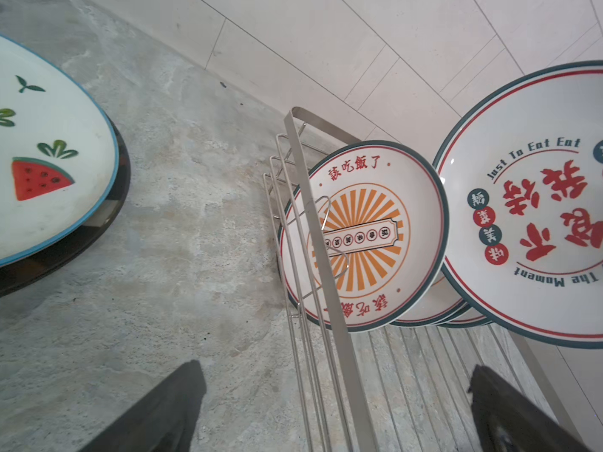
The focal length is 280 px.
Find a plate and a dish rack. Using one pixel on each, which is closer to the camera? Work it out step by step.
Plate: at (575, 256), depth ≈ 21.9 cm
Dish rack: at (385, 399), depth ≈ 31.4 cm
Depths: 21.9 < 31.4
Answer: plate
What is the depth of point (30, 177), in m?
0.200
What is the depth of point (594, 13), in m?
0.520
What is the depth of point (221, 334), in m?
0.242
